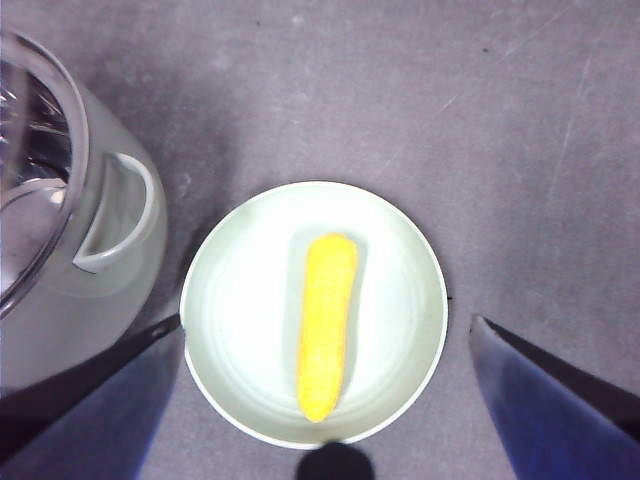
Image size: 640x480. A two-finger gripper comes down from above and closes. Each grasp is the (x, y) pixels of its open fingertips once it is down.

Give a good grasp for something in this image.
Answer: [[290, 320], [362, 330]]

